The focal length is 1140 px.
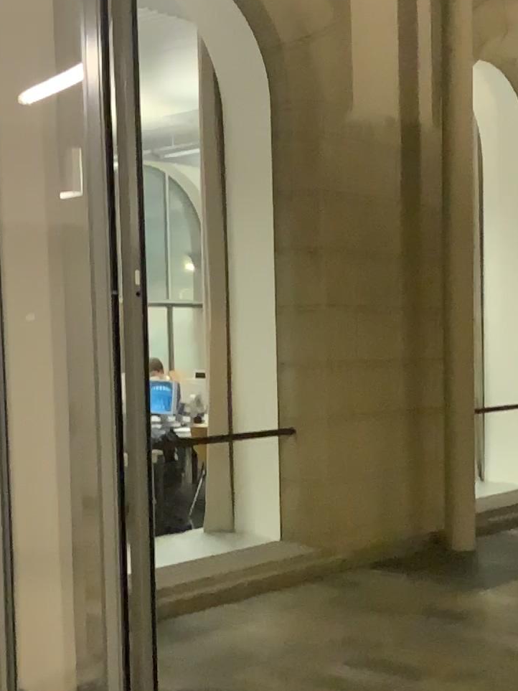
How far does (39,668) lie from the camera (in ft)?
15.3

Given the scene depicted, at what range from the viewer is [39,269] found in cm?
474

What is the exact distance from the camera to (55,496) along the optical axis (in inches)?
187

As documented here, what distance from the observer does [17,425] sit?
184 inches

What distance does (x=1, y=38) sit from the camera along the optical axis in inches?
183

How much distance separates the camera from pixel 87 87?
3902mm
